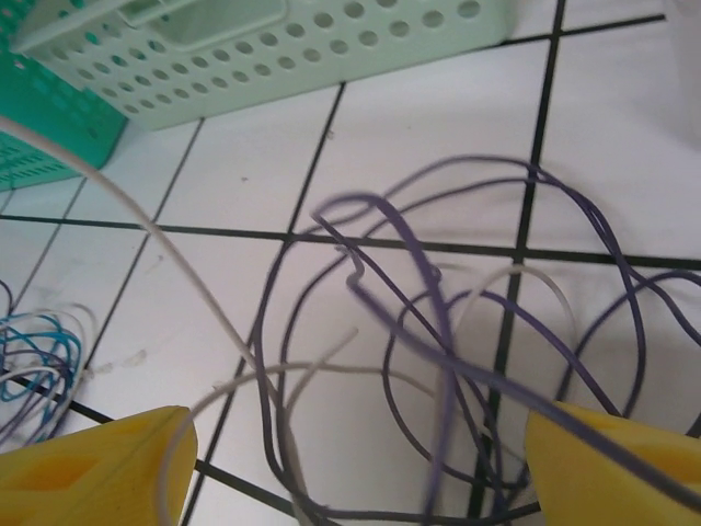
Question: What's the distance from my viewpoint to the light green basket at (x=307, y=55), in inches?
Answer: 8.1 in.

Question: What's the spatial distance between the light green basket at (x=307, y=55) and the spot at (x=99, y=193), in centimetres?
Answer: 17.9 cm.

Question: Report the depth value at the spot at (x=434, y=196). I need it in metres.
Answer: 0.170 m.

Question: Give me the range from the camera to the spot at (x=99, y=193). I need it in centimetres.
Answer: 29.0 cm.

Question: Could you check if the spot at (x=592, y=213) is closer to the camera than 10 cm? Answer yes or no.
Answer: No.

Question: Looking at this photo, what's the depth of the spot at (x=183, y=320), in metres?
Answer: 0.204 m.

